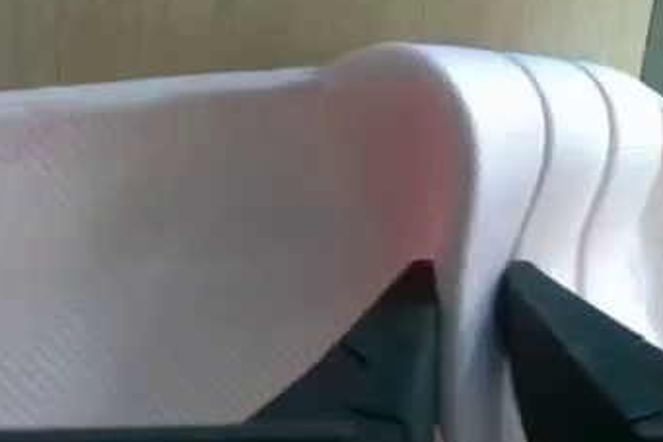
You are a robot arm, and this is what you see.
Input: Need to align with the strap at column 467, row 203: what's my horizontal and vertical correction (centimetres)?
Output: left by 0.4; up by 1.6
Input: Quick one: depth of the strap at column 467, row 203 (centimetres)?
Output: 10.3
